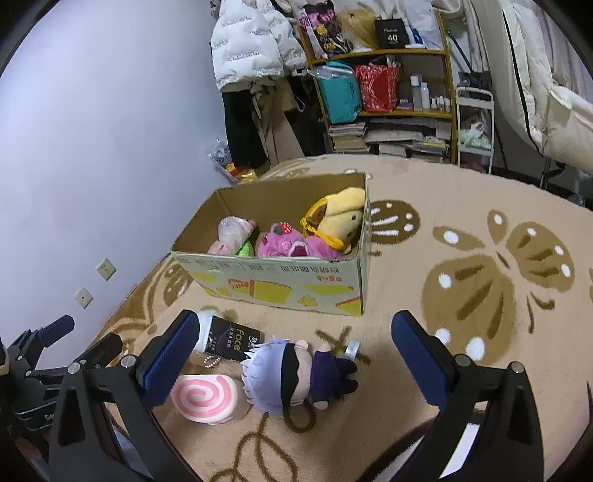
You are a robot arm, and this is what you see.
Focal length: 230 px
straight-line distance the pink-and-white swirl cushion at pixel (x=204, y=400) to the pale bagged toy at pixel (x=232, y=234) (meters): 0.240
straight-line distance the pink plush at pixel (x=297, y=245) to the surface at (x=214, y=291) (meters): 0.174
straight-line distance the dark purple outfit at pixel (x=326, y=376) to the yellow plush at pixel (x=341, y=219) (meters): 0.180
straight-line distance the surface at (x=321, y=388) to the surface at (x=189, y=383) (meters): 0.135
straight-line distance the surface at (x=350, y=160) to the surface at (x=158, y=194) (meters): 0.999
